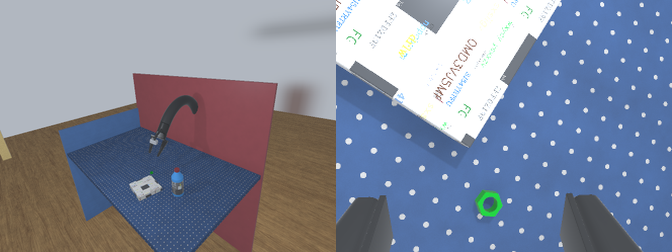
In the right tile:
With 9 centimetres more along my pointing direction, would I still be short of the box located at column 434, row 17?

yes

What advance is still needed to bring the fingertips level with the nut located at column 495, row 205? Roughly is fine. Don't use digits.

fourteen centimetres

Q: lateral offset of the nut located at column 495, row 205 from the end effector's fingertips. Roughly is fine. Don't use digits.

right by two centimetres

